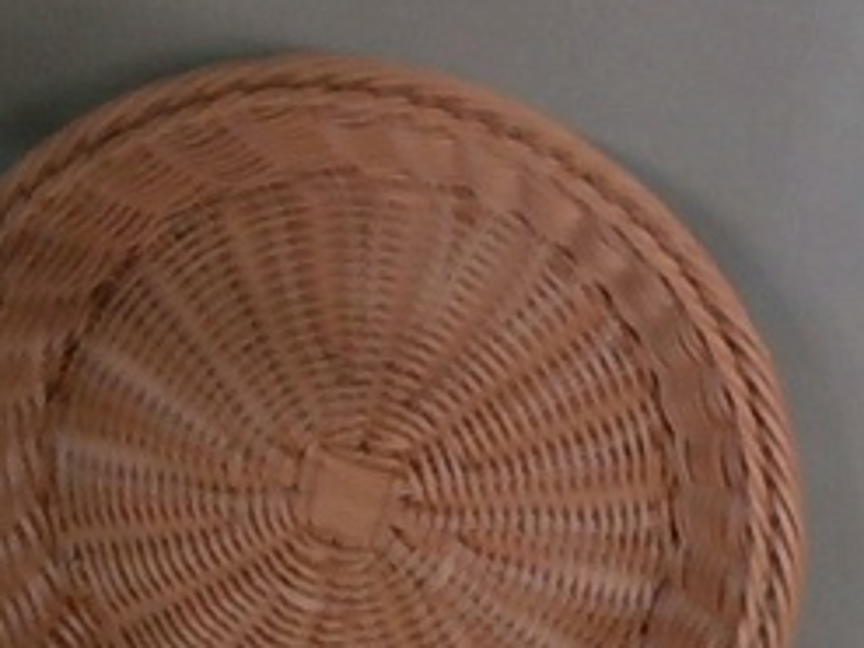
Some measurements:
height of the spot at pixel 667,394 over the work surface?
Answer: It's 16 mm up.
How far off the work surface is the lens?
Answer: It's 457 mm up.
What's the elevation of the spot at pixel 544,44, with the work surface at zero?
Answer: It's 0 mm up.
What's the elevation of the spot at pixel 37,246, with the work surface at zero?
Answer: It's 36 mm up.
